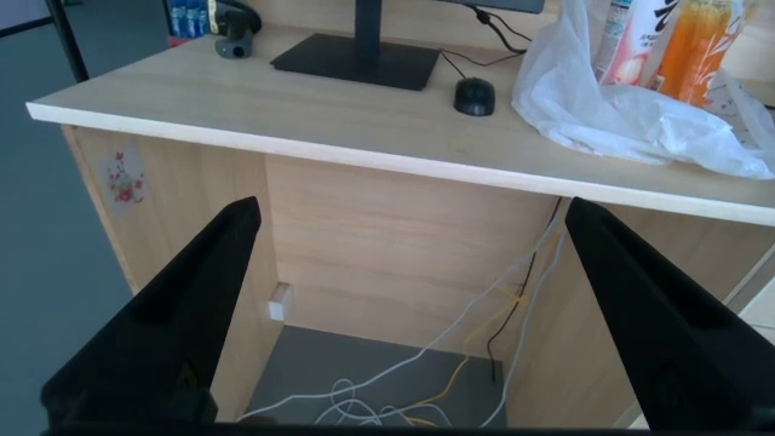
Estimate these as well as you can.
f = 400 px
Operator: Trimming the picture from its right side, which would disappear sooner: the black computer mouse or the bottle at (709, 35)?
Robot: The bottle.
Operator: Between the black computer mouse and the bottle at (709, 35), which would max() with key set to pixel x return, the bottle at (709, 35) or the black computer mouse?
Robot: The bottle.
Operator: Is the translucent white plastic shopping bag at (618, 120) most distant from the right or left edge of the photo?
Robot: Left.
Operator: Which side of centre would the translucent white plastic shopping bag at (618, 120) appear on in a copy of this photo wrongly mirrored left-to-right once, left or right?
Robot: Left.
